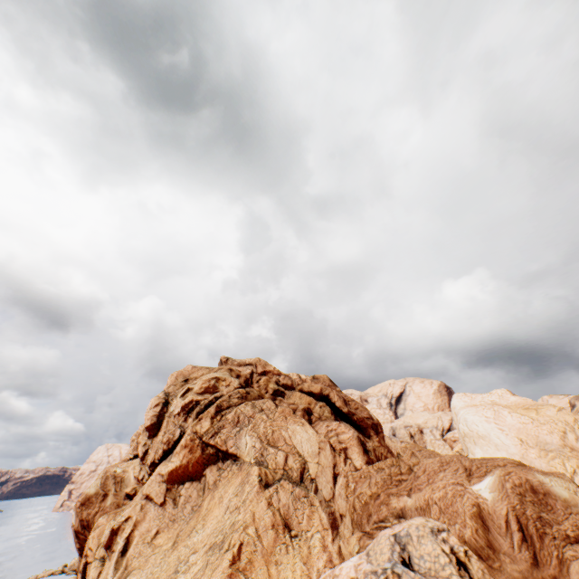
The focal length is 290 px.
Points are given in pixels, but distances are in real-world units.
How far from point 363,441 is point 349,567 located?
17048mm

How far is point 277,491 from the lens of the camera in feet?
78.8

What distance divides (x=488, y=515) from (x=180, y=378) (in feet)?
103

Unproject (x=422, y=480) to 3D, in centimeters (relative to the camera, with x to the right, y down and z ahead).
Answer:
(1049, 1504, 2275)

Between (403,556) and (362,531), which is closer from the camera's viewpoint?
(403,556)

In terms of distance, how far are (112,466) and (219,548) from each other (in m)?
29.0

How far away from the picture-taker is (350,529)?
2422 cm

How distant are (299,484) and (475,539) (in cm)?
1325

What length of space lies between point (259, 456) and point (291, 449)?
11.0 ft

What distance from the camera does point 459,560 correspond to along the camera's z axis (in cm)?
1691

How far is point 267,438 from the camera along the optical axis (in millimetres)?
28359

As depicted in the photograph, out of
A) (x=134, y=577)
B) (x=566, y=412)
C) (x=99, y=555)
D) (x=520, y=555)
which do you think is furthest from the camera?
(x=566, y=412)

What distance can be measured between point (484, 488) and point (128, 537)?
26.4 m

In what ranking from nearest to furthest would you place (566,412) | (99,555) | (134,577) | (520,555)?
(520,555) < (134,577) < (99,555) < (566,412)

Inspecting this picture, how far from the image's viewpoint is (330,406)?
39375mm

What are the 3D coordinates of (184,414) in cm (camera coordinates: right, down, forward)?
(-1071, 1273, 2942)

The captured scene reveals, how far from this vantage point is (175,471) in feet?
84.7

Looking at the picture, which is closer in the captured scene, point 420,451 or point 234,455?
point 234,455

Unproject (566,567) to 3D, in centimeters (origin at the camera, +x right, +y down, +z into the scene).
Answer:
(1520, 1525, 1587)

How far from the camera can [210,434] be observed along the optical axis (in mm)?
27938

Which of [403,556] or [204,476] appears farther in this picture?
[204,476]

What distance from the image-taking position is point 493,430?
2909 centimetres

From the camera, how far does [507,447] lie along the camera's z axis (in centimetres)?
2748
